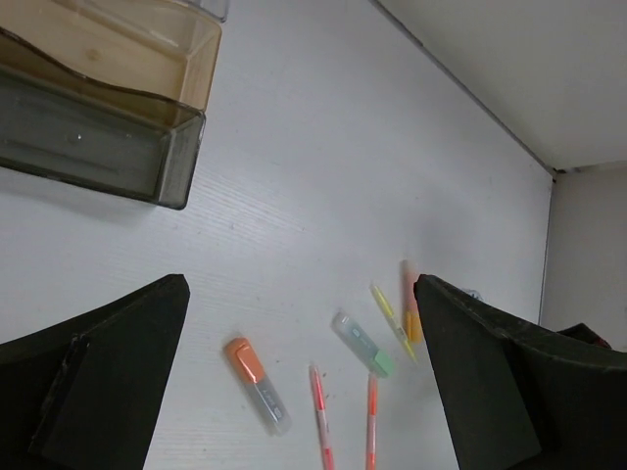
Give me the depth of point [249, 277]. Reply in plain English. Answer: The camera sees point [249, 277] at a depth of 39.5 centimeters.
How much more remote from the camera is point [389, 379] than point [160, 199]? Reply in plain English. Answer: The depth of point [389, 379] exceeds that of point [160, 199] by 19.2 centimeters.
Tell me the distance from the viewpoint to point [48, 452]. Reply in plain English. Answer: Point [48, 452] appears at a camera distance of 7.5 centimeters.
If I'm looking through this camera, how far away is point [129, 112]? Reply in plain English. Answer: Measured from the camera, point [129, 112] is 31.9 centimeters away.
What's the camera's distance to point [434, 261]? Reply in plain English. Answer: The depth of point [434, 261] is 58.8 centimeters.
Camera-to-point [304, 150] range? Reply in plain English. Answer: The distance between the camera and point [304, 150] comes out to 44.2 centimeters.
